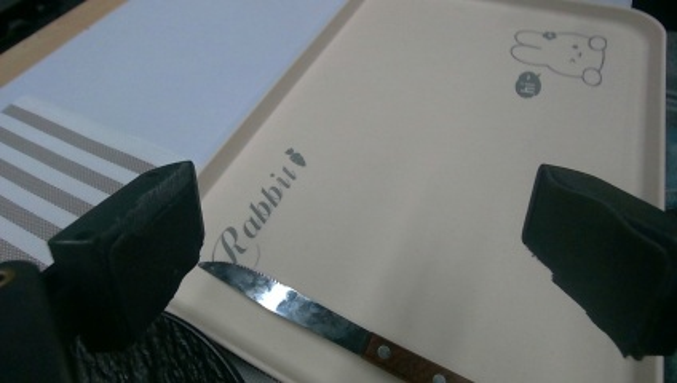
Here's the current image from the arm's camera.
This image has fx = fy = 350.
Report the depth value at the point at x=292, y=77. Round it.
Looks like 29cm.
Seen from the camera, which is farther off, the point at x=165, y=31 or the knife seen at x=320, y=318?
My answer is the point at x=165, y=31.
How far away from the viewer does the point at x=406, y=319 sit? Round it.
Somewhere near 18cm.
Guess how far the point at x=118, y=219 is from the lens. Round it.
About 6cm from the camera.
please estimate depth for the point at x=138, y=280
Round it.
Around 7cm.
